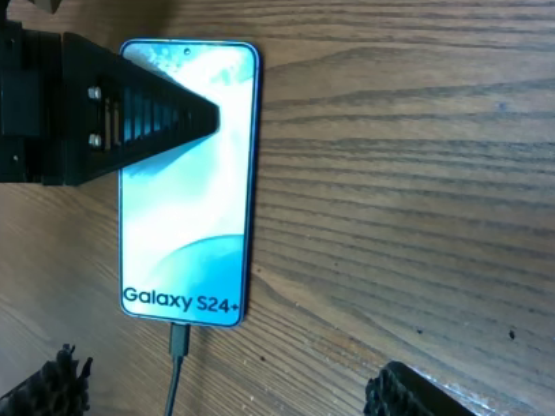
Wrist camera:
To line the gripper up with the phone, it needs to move 3 centimetres to the left.
